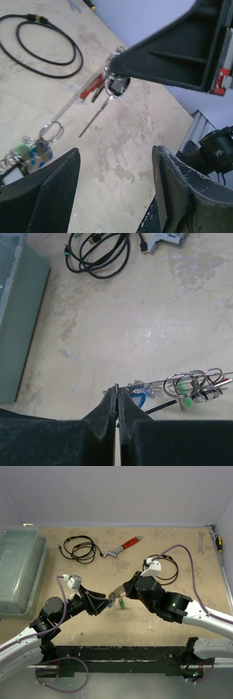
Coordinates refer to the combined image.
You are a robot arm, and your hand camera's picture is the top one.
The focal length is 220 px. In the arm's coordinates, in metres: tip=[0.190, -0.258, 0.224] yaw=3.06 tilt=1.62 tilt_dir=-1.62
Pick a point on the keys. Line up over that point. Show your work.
Keys: pixel (26, 155)
Where the gripper would land: (28, 231)
Offset right in the picture ≈ -0.037 m
Offset up in the picture ≈ 0.093 m
Picture right, in the arm's axes = (cos(yaw), sin(yaw)) = (cos(3.06), sin(3.06)) = (-0.997, 0.082)
Picture up, in the arm's axes = (-sin(yaw), cos(yaw)) = (-0.082, -0.997)
Move = offset right * picture right + offset up * picture up = -0.037 * (-0.997, 0.082) + 0.093 * (-0.082, -0.997) = (0.029, -0.096) m
New position = tip + move = (0.190, -0.258) + (0.029, -0.096) = (0.219, -0.354) m
Length of the move = sqrt(0.029^2 + (-0.096)^2) = 0.100 m
Lined up before the move (within 0.02 m)? 0.100 >= 0.02, so no
